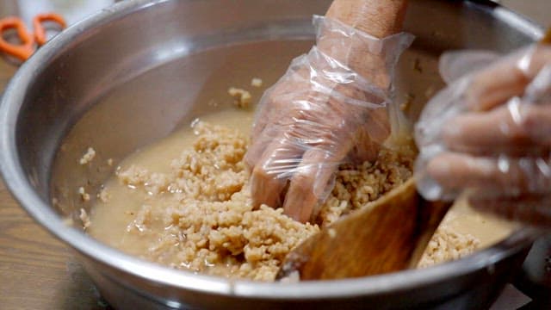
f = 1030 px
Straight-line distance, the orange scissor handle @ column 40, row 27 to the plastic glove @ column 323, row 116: 14.1 inches.
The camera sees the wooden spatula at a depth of 27.8 inches.
